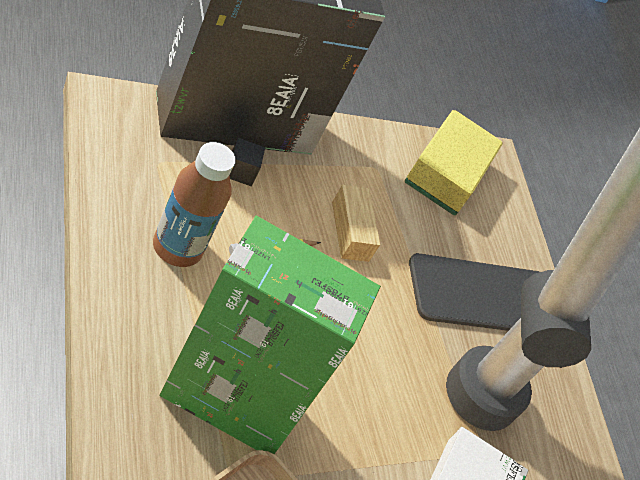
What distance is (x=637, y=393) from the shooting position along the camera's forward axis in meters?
2.118

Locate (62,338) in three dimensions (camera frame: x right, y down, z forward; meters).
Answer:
(-0.418, 0.160, 1.731)

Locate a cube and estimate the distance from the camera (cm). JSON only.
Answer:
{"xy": [246, 161], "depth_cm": 100.9}

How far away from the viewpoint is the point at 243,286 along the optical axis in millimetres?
731

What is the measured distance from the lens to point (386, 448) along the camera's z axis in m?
0.906

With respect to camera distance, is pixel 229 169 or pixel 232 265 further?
pixel 229 169

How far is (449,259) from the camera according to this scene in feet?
3.466

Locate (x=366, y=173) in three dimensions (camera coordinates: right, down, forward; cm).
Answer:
(4.8, -6.9, 110.0)

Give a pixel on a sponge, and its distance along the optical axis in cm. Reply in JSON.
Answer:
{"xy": [453, 162], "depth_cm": 109.7}

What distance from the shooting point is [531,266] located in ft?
3.626

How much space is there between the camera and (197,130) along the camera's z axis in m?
1.028

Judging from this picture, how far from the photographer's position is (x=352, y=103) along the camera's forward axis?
7.659 ft

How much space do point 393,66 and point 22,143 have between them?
2.988ft

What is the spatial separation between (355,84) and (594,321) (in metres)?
0.730

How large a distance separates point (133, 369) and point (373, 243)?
0.266 meters

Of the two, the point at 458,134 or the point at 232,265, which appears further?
the point at 458,134

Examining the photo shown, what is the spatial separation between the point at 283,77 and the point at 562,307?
339 millimetres

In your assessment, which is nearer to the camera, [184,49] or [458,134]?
[184,49]

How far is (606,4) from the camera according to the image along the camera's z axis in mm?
2970
